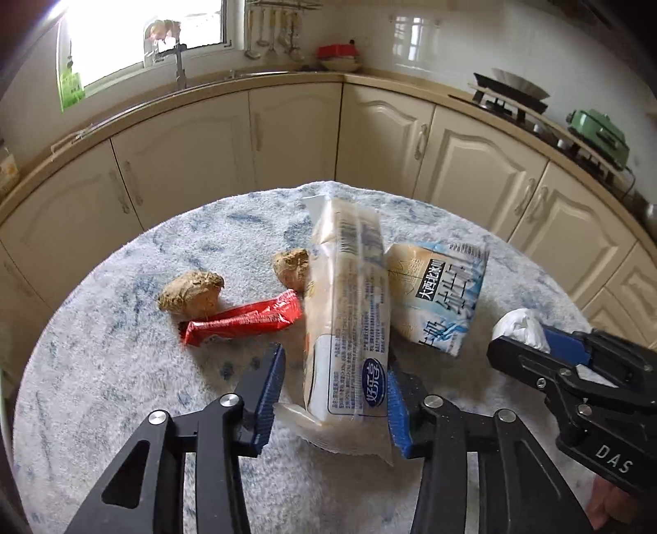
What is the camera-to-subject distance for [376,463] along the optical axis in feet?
0.352

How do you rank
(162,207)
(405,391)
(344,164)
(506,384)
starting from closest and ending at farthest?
(405,391), (506,384), (162,207), (344,164)

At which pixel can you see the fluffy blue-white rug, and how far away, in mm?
[123, 390], 115 mm

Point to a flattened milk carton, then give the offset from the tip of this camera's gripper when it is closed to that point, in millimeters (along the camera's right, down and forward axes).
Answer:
[442,296], offset (61, -27, 1)

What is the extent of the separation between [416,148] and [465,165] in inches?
7.32

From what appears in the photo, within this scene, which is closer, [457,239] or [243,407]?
[243,407]

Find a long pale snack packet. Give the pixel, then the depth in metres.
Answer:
[349, 312], 0.115 metres

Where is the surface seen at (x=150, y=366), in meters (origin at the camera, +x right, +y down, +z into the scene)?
(-0.114, 0.054, 0.130)

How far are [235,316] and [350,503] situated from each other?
0.118 m

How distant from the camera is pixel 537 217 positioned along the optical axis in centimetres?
61.0

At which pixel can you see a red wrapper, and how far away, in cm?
(242,323), 13.2 cm

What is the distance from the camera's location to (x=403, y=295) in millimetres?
140

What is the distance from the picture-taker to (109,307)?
15.2 cm

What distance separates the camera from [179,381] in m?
0.127

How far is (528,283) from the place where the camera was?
0.198m

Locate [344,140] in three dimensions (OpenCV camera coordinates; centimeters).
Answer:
(6.1, -60.2, 98.1)

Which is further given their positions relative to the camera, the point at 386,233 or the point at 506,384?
the point at 386,233

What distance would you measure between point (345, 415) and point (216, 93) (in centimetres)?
77.6

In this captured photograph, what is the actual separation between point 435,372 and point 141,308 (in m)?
0.210

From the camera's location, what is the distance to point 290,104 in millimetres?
714

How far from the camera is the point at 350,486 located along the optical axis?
0.099 m
